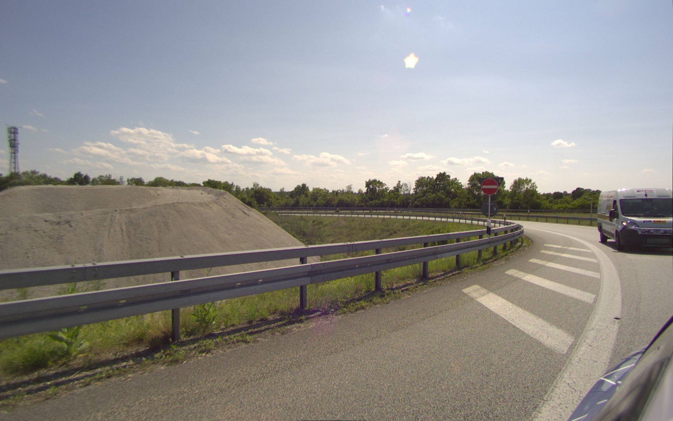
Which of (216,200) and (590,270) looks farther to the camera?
(216,200)

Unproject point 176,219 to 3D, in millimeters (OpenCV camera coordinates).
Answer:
(-15182, 1239, 33945)

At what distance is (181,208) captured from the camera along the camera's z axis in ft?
116

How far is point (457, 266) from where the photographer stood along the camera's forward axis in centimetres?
965

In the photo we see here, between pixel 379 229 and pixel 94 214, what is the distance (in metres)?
39.8

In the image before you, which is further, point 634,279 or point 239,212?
point 239,212

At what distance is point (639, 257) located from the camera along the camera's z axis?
11.2m

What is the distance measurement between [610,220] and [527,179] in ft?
220

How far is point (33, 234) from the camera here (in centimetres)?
2820

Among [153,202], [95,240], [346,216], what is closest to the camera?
[95,240]

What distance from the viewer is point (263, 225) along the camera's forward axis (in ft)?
141

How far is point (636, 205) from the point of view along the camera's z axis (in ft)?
48.0

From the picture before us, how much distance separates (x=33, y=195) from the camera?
36513mm

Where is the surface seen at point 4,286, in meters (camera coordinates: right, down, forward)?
(-22.47, 5.28, 23.88)

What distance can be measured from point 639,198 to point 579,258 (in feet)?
18.1

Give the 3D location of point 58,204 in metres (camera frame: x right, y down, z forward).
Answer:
(-28.66, -0.21, 36.50)

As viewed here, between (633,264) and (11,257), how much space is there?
119ft

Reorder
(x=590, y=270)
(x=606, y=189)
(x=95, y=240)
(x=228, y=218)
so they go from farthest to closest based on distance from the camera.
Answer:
(x=228, y=218)
(x=95, y=240)
(x=606, y=189)
(x=590, y=270)

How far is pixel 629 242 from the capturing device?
1327cm

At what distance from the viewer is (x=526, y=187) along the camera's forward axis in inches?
2972

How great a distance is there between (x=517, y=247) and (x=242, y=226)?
98.1 feet

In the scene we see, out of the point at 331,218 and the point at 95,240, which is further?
the point at 331,218

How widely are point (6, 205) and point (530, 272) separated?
147 feet
